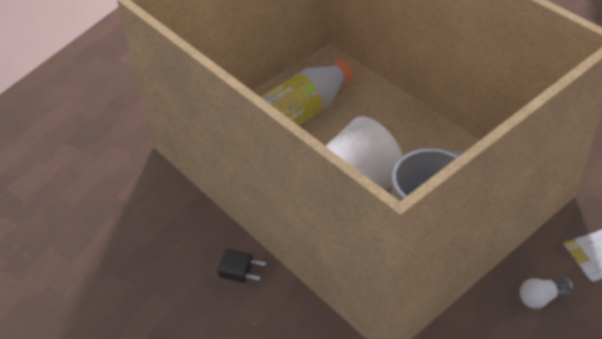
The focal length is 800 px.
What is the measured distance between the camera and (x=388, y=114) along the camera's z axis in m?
1.009

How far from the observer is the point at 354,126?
0.883m

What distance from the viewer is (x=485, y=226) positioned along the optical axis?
76.3cm

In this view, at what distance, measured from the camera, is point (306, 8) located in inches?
40.76

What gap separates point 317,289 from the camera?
0.826 m

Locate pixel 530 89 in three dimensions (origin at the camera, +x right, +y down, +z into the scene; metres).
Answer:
(0.244, -0.085, 0.863)

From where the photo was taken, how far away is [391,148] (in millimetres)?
865

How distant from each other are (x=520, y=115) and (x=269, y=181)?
0.240 metres

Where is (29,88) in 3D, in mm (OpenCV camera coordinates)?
(-368, -110, 1076)

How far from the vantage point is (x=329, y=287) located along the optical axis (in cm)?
80.0

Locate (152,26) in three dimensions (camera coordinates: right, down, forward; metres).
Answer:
(-0.148, -0.142, 0.795)

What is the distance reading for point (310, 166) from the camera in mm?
692

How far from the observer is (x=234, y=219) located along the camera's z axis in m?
0.906
